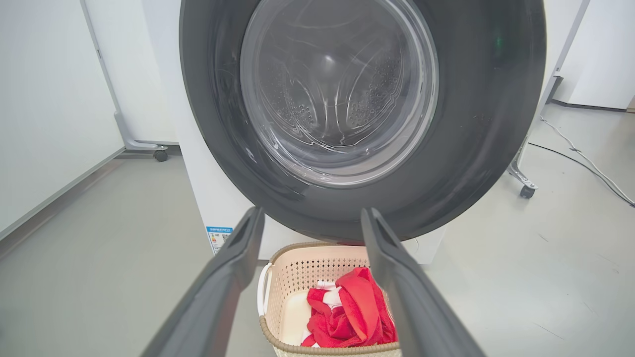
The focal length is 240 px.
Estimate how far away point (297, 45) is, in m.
0.401
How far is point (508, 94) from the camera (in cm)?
23.5
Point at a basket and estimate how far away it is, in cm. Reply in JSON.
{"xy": [305, 263], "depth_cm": 52.8}
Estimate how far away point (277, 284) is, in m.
0.484
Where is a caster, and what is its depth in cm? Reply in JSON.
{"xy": [159, 155], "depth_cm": 109.2}
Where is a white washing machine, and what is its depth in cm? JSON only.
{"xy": [351, 103], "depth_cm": 45.2}
